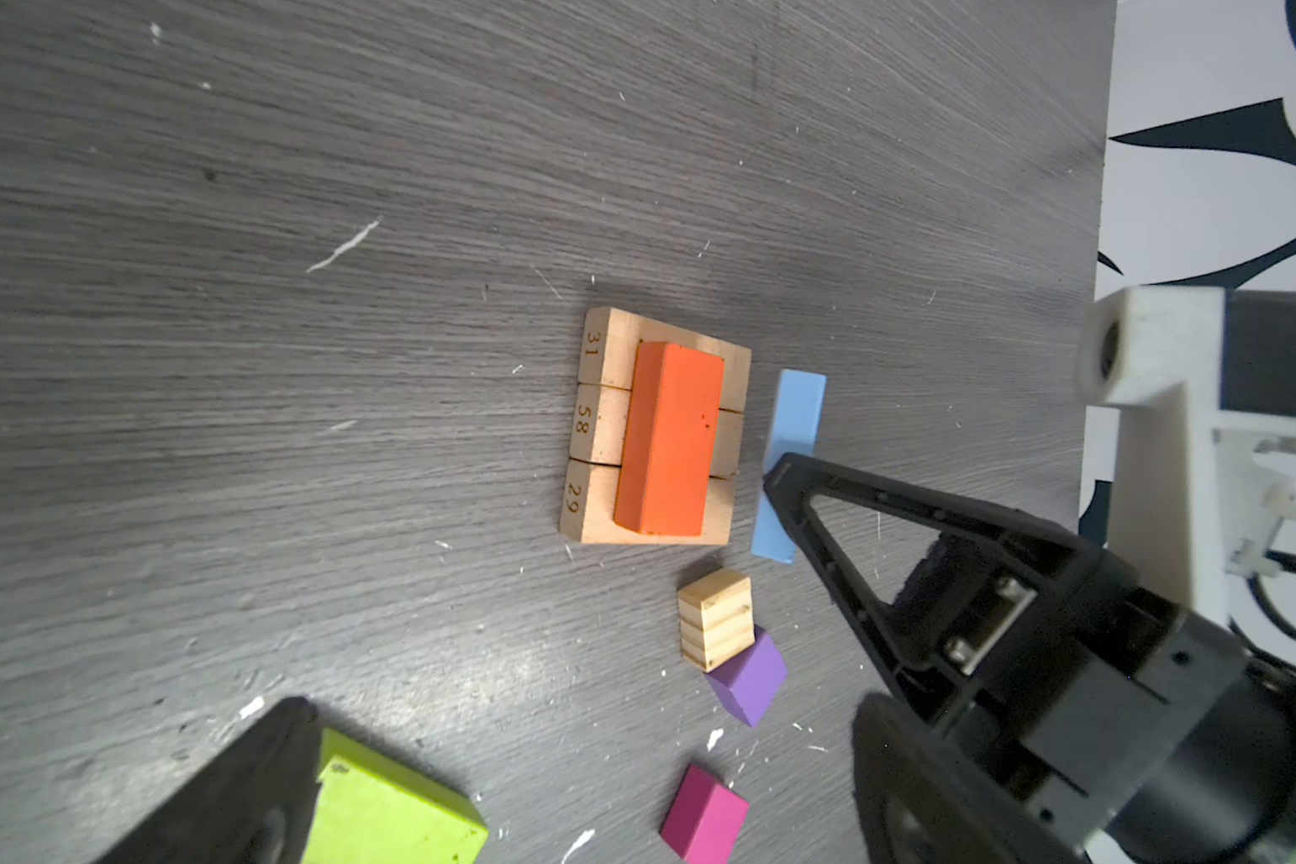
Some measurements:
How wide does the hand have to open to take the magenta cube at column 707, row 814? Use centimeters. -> roughly 3.2 centimeters
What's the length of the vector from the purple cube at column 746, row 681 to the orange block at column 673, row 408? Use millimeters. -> roughly 127 millimeters
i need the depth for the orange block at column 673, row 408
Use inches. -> roughly 7.4 inches
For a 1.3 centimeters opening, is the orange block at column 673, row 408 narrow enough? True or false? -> false
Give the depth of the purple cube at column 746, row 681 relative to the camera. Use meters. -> roughly 0.240 meters
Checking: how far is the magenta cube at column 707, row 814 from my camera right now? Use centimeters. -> roughly 23.2 centimeters
